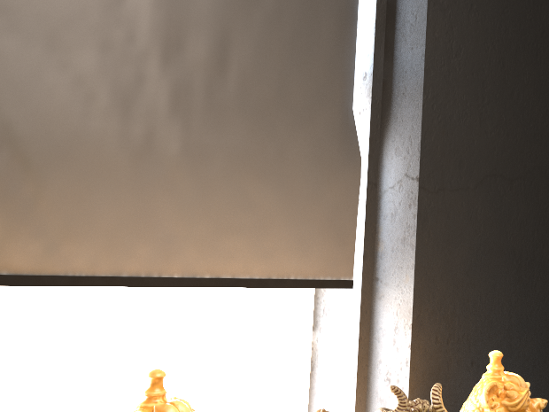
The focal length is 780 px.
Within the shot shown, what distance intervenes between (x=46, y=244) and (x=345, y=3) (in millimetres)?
1329

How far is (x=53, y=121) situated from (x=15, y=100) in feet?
0.38

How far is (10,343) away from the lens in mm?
2410

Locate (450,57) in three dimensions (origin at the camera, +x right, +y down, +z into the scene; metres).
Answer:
(0.61, -0.52, 2.71)

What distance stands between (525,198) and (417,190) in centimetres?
54

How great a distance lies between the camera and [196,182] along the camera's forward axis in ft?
7.95

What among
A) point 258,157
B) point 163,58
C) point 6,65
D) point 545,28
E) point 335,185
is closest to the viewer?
point 6,65

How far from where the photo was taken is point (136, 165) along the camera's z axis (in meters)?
2.32

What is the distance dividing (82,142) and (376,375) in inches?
51.2

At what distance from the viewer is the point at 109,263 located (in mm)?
2285

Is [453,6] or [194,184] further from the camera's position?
[453,6]

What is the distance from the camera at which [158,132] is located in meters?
2.35

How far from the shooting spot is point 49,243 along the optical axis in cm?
219

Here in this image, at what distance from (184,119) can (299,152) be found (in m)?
0.44

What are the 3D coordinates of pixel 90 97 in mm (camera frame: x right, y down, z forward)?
(-526, -313, 2242)

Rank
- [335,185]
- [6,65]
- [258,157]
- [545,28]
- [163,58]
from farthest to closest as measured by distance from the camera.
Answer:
1. [545,28]
2. [335,185]
3. [258,157]
4. [163,58]
5. [6,65]

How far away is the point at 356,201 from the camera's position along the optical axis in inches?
109

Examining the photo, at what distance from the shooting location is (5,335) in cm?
241

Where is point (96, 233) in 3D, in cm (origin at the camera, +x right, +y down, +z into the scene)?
(-51, 8, 226)

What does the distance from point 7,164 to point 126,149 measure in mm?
341

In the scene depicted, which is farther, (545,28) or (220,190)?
(545,28)

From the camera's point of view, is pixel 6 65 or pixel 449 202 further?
pixel 449 202

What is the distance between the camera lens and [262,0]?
8.38ft
